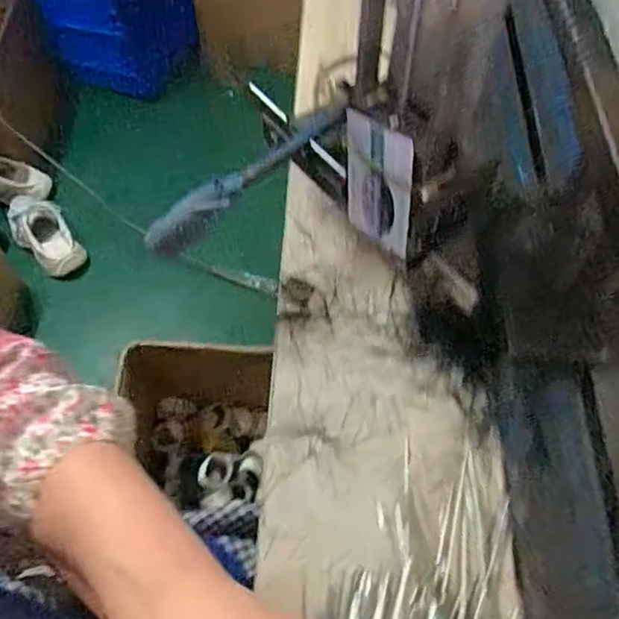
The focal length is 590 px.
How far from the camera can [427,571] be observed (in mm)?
363

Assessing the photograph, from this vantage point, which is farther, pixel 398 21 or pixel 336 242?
pixel 336 242

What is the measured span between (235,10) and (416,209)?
121.0 centimetres

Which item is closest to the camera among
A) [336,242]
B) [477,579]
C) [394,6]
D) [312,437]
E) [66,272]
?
[394,6]

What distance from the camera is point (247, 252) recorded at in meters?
1.256

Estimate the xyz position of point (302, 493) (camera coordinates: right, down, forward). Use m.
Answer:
(-0.005, 0.121, 0.391)

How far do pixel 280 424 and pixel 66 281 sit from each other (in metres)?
1.044

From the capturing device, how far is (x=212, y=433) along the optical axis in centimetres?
103.6

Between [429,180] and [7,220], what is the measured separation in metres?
1.220

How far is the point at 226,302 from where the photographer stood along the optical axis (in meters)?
1.298

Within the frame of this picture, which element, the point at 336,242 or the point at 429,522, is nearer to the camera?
the point at 429,522

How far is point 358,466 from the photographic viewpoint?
1.322 ft

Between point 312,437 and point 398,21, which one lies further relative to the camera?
point 312,437

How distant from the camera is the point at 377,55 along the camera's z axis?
0.345m

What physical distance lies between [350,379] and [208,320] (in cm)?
92.0

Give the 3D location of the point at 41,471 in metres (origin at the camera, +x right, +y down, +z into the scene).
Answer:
(-0.106, 0.064, 0.234)

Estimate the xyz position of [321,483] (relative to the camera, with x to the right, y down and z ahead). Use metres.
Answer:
(0.008, 0.116, 0.396)

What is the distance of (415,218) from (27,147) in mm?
1217

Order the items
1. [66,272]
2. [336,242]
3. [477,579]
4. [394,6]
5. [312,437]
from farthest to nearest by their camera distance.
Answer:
[66,272], [336,242], [312,437], [477,579], [394,6]

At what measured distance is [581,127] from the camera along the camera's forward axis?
1.270 feet

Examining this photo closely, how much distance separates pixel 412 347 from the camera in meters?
0.446

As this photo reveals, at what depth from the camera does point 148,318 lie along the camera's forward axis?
132.9cm

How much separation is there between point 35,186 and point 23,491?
1287mm
